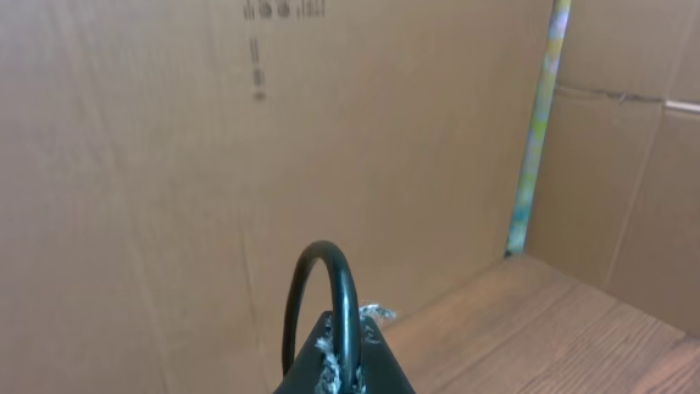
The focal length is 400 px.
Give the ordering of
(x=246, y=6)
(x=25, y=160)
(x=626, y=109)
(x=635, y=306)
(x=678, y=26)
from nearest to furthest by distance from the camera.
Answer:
(x=25, y=160) → (x=246, y=6) → (x=678, y=26) → (x=626, y=109) → (x=635, y=306)

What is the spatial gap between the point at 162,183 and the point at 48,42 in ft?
0.582

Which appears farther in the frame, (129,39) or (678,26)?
(678,26)

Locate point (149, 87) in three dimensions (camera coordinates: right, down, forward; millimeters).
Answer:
(-220, -120, 432)

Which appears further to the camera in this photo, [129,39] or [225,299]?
[225,299]

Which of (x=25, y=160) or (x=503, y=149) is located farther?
(x=503, y=149)

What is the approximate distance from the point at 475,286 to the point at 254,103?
0.702 m

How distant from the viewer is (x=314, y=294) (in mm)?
669

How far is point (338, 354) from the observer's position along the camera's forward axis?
76 millimetres

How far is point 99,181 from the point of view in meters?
0.435

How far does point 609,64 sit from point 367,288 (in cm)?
64.3

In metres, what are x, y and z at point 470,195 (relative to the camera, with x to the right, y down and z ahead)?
(0.260, -0.003, 0.856)

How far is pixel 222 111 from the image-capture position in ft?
1.598

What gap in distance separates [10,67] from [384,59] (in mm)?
445

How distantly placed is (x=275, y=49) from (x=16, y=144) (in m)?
0.290

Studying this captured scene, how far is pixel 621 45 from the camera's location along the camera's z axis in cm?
73.4

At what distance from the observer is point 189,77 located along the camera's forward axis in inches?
17.79

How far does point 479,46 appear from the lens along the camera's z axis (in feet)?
2.330

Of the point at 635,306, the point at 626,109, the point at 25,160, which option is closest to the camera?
the point at 25,160

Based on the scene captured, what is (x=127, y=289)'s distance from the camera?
0.495 m

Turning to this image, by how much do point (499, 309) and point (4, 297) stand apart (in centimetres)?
85.2

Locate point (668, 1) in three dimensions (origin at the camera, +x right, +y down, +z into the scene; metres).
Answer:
(0.543, -0.332, 0.659)

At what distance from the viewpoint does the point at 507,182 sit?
3.045ft
